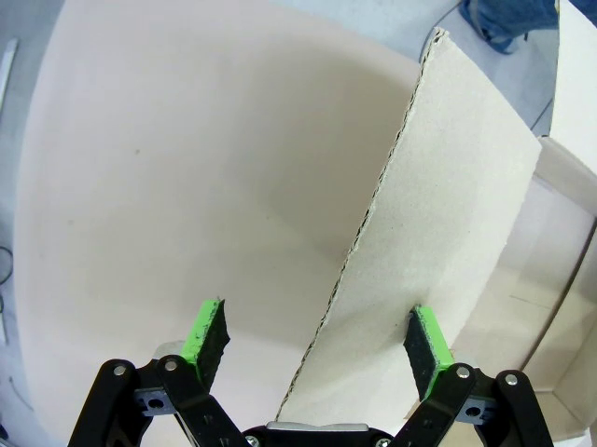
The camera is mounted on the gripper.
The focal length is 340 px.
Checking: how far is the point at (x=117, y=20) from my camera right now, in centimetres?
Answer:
Approximately 21 centimetres.
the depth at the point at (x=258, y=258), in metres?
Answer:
Approximately 0.28 metres.
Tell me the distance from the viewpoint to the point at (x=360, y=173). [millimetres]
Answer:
Approximately 266 millimetres.
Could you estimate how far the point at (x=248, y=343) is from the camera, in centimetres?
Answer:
Approximately 31 centimetres.
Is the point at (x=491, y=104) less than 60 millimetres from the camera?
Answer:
No.
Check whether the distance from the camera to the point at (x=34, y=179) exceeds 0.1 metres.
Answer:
Yes.
